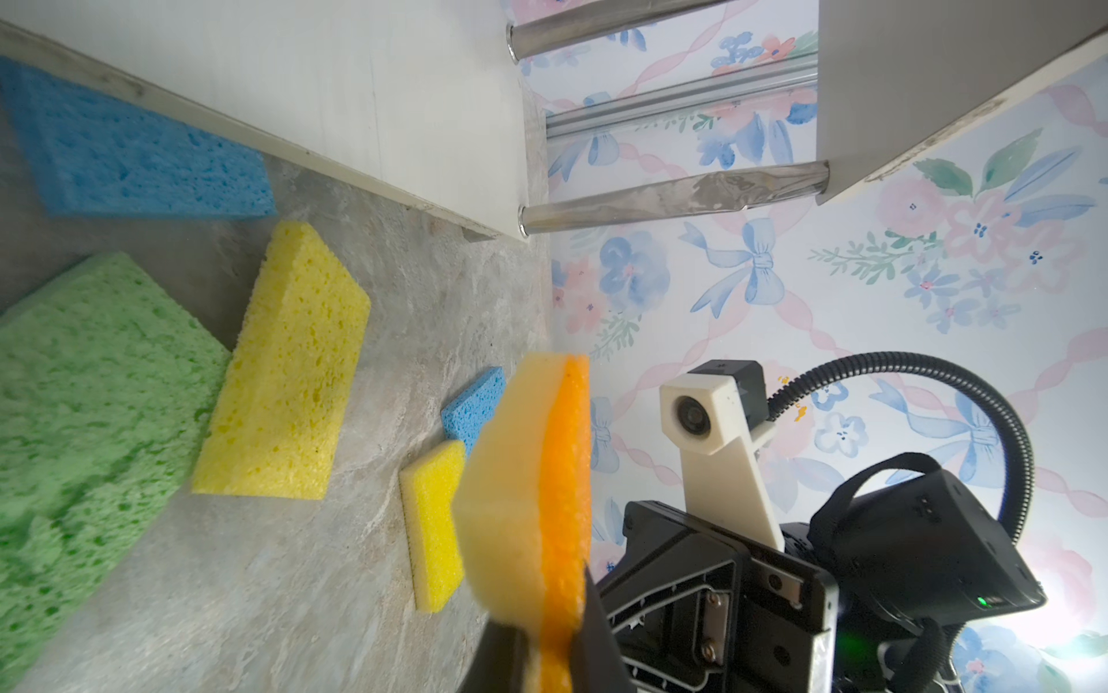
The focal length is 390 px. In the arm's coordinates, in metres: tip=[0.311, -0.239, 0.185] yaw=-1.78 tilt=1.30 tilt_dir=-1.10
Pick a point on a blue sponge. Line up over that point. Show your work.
Blue sponge: pixel (131, 151)
Spot straight below the gripper: (144, 532)
Error right in the picture ≈ -0.023 m
Error up in the picture ≈ 0.131 m
Picture right, in the arm's axes = (cos(yaw), sin(yaw)) = (cos(-1.78), sin(-1.78)) = (-0.208, -0.978)
Picture up, in the arm's axes = (-sin(yaw), cos(yaw)) = (0.978, -0.208)
Move = error right · picture right + error up · picture up = -0.023 · (-0.208, -0.978) + 0.131 · (0.978, -0.208) = (0.133, -0.005) m
New position = tip + move = (0.311, -0.239) + (0.133, -0.005) = (0.444, -0.244) m
Distance to move = √(0.133² + (-0.005)²) = 0.133 m
Lined up to begin with (within 0.02 m)? 0.133 ≥ 0.02, so no
